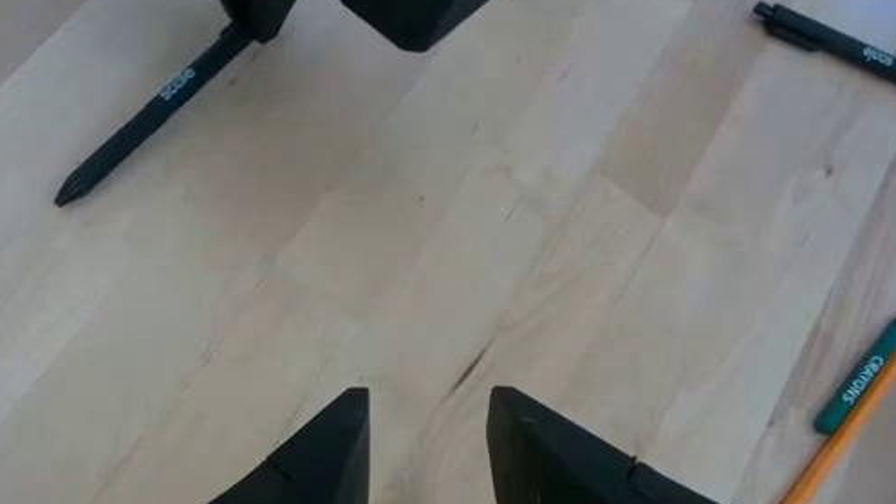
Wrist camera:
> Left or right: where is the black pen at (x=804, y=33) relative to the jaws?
Right
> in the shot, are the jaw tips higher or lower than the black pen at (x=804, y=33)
Lower
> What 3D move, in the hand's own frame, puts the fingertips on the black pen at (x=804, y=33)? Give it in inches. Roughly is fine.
9 in right, 4 in up and 10 in forward
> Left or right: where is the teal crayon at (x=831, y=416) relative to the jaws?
Right
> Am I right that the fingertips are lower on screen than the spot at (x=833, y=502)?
No
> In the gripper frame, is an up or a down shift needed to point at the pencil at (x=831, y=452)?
Down
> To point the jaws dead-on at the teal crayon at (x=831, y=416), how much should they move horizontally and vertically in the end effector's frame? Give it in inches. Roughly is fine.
8 in right and 3 in down
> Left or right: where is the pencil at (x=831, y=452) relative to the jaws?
Right
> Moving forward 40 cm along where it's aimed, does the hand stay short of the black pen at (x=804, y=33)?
No
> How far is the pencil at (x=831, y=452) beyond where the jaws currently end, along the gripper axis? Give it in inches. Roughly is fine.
6 in
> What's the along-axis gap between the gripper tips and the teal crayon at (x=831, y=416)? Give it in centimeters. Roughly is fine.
16 cm
